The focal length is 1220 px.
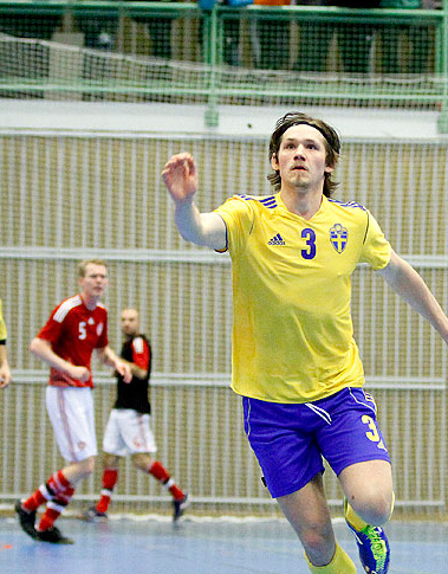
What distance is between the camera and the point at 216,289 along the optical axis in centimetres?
1412

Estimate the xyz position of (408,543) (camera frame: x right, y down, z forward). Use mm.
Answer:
(1779, 2473, 11791)

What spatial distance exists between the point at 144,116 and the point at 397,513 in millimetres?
5408

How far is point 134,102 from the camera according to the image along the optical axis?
14176 mm

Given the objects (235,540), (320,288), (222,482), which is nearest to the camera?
(320,288)

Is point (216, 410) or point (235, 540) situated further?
point (216, 410)

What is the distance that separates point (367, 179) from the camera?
46.5 feet

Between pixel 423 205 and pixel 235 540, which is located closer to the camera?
pixel 235 540

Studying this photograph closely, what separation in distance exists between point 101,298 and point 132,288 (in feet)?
1.26

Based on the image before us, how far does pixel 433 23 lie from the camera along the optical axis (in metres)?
14.2

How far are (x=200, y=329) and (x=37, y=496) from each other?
141 inches

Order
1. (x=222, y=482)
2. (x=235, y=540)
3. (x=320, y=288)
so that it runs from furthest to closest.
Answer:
(x=222, y=482), (x=235, y=540), (x=320, y=288)

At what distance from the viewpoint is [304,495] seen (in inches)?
220

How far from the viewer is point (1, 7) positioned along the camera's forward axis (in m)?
14.2

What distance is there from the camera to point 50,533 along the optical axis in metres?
11.0

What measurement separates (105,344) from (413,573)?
3.60 metres

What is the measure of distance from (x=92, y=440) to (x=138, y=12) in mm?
5445

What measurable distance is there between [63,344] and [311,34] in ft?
16.9

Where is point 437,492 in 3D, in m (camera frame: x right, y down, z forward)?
(2.43, 2.34, 13.86)

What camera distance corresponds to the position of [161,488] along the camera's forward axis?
14.0 meters

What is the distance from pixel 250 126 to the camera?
14126 mm

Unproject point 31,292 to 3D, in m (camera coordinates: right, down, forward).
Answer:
(-2.21, 0.07, 14.07)

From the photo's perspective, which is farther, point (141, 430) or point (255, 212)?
point (141, 430)
